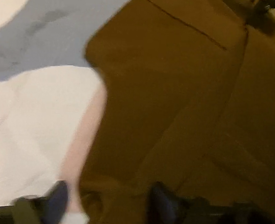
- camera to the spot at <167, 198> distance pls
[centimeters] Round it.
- 11 cm
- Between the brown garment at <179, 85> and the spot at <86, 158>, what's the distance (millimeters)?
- 87 mm
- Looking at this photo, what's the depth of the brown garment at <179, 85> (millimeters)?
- 177 mm
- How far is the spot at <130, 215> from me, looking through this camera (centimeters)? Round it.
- 13 cm
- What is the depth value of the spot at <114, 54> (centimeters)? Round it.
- 19 cm
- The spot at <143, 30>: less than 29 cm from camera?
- yes
